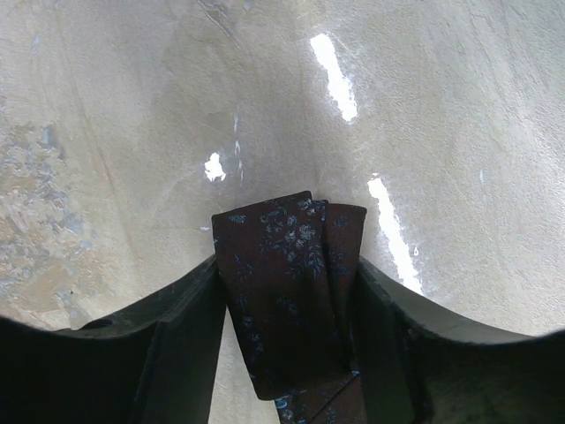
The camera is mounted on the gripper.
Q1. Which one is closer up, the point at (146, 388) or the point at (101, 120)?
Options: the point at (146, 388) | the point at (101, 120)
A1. the point at (146, 388)

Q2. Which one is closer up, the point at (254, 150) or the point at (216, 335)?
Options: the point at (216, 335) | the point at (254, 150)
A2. the point at (216, 335)

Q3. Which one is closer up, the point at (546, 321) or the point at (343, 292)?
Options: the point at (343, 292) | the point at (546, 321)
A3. the point at (343, 292)

